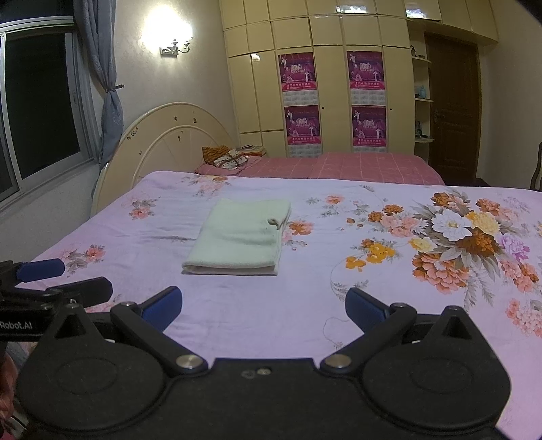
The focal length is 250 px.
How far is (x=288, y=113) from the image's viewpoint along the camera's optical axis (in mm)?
2641

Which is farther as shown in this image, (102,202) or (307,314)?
(102,202)

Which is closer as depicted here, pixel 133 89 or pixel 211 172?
pixel 133 89

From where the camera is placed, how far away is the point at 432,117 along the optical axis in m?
2.50

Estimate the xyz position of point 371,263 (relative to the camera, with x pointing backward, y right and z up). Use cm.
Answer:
(-44.7, 20.3, -6.3)

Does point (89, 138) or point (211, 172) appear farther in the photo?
point (211, 172)

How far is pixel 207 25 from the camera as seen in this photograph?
1959mm

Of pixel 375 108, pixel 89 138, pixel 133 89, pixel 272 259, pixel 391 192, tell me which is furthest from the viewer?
pixel 375 108

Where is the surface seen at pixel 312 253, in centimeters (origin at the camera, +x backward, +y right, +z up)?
(-49.9, 9.5, -4.5)

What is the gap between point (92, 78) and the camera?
3.323 ft

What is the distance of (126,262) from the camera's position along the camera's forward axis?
0.54 meters

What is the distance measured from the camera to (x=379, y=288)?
0.39 m

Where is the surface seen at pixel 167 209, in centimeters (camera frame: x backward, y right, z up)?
(-75.4, -31.0, 7.0)

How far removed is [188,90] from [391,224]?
206.2cm

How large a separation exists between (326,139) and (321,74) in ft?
2.51

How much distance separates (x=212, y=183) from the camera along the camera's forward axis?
0.88 metres

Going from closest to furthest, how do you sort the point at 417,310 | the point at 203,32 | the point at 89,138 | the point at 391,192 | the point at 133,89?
the point at 417,310 → the point at 391,192 → the point at 89,138 → the point at 133,89 → the point at 203,32

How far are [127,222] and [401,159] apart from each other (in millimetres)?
2103

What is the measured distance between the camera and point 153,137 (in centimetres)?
152.5

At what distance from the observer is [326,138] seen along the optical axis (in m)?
2.69

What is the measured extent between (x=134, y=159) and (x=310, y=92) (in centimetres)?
201.8

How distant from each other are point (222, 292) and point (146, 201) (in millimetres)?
538

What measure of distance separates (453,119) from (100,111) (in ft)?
12.47
